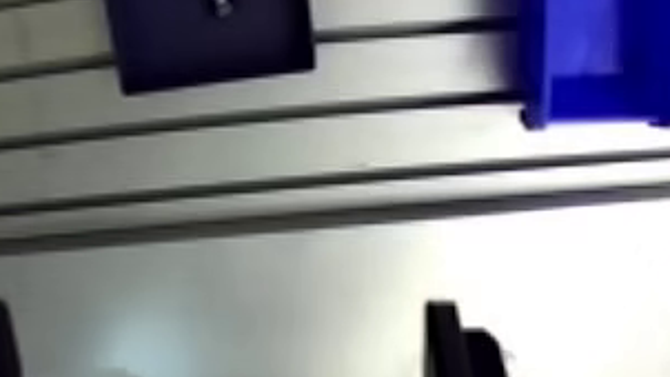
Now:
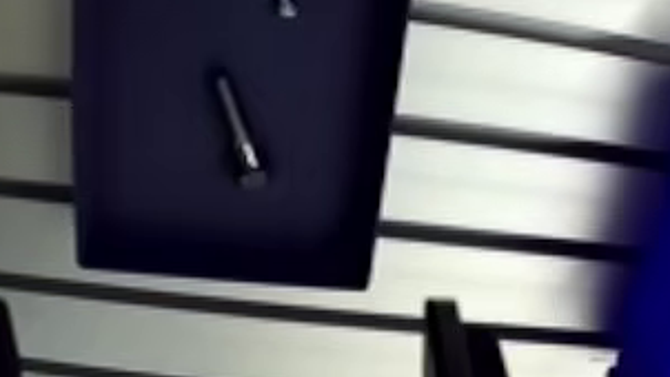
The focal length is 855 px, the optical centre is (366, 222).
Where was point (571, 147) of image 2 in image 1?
out of view
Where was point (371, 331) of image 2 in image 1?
[339, 118]
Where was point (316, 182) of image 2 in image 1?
[270, 10]
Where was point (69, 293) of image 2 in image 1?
[125, 134]
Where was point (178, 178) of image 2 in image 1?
[181, 28]
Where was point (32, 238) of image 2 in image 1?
[92, 95]
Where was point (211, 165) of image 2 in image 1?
[200, 13]
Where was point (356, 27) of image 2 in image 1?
out of view
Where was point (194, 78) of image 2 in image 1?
out of view
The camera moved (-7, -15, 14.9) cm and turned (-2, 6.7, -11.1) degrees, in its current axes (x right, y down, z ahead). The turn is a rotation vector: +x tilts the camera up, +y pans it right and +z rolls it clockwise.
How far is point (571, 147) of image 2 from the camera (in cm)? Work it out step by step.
Same point in image 1: out of view, so can't triangulate
Depth by eye ≈ 37.6 cm
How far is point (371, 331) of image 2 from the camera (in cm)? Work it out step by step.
Same point in image 1: (339, 118)
Lens distortion: small
Corrected for the turn = (339, 118) rotated by (2, -6.7, 11.1) degrees = (262, 74)
Disparity in y = 74 - 331 = -257 px
Pixels from centre = 74 - 222 = -148 px
Depth = (focal length * move down - pixels from centre * move ahead) / disparity = (855 * (-15) - (-148) * 14.9) / (-257) = (-12825 - (-2205.2)) / (-257) = -10619.8 / (-257) = 41.3 cm
